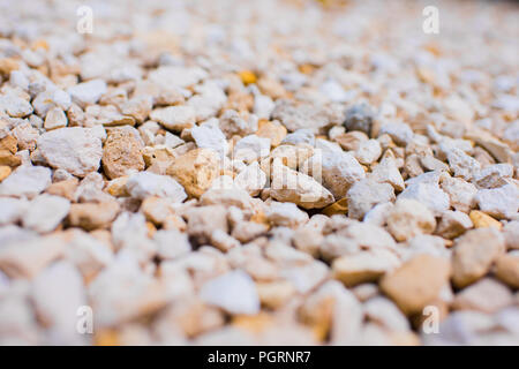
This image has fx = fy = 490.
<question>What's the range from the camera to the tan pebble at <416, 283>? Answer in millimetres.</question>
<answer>Roughly 130 mm</answer>
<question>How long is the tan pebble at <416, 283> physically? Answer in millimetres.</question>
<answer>Roughly 18 mm</answer>
